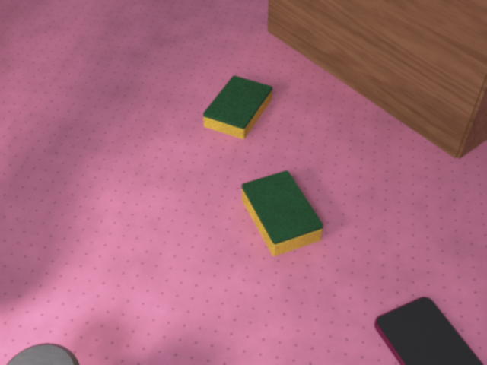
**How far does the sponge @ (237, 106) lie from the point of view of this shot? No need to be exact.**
0.86 m.

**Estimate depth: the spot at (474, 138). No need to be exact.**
0.81 m.

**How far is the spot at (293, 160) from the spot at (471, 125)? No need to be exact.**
0.24 m.

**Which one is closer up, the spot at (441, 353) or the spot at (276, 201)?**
The spot at (441, 353).

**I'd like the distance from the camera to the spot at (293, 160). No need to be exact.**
0.82 m.

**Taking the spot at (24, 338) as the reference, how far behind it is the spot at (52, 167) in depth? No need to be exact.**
0.17 m.

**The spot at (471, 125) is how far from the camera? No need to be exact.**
0.78 m.

